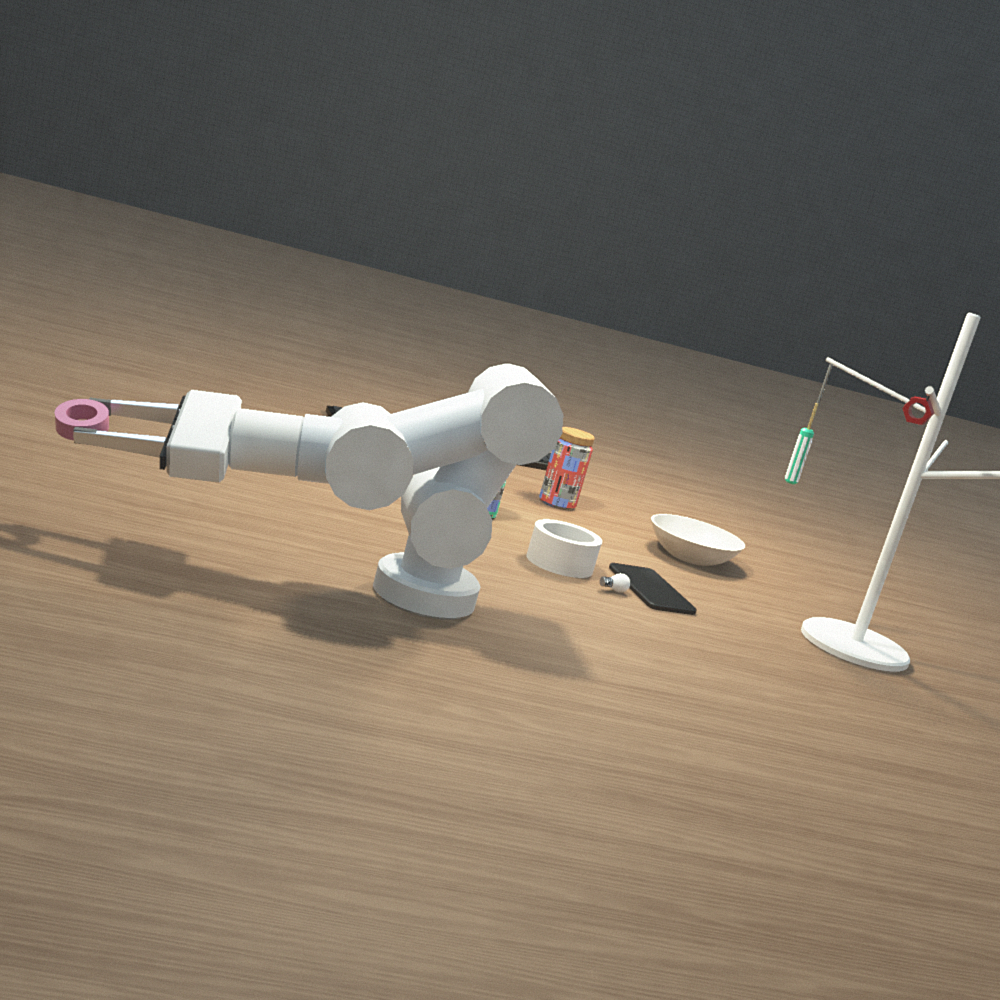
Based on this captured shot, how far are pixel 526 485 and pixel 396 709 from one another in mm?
1000

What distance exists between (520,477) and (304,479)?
0.86m

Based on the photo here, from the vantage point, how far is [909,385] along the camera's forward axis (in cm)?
518.5

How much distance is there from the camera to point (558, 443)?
200.7 centimetres

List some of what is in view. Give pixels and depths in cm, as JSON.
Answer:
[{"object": "bowl", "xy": [697, 535], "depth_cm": 200.5}, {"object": "phone", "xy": [654, 589], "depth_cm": 170.9}]

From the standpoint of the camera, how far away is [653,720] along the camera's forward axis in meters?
1.29

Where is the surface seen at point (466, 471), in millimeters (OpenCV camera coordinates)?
(-38, -32, 1389)

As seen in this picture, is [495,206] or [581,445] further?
[495,206]

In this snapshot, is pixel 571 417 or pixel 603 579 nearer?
pixel 603 579

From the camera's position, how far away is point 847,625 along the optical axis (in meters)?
1.77

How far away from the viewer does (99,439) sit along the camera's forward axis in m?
1.30

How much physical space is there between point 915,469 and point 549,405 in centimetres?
57.5

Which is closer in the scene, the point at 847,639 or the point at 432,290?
the point at 847,639

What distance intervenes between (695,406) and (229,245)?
1.81 m

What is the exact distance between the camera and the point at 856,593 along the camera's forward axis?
2.01m

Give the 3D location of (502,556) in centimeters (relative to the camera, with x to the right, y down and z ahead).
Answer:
(0.3, 7.8, 170.0)

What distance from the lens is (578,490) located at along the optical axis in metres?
2.03

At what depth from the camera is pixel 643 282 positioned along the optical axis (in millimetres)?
4973
